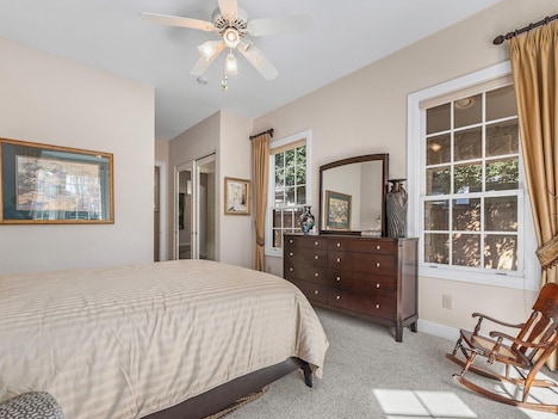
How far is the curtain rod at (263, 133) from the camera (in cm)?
449.2
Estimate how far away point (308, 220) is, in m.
3.811
